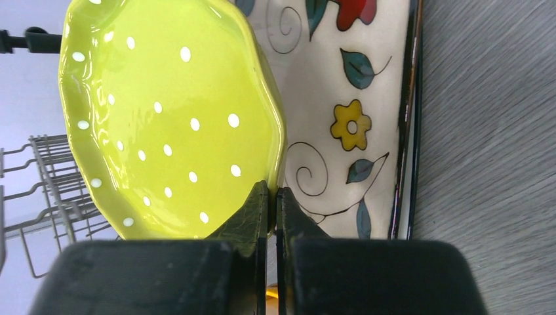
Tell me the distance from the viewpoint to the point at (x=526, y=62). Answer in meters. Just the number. 0.138
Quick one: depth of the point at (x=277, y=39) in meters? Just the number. 0.217
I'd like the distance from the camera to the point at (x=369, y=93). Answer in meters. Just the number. 0.169
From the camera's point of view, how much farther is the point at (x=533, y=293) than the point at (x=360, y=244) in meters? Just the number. 0.120
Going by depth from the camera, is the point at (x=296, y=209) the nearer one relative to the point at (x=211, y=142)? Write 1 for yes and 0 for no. 1
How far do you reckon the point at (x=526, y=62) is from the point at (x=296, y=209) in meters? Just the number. 0.137
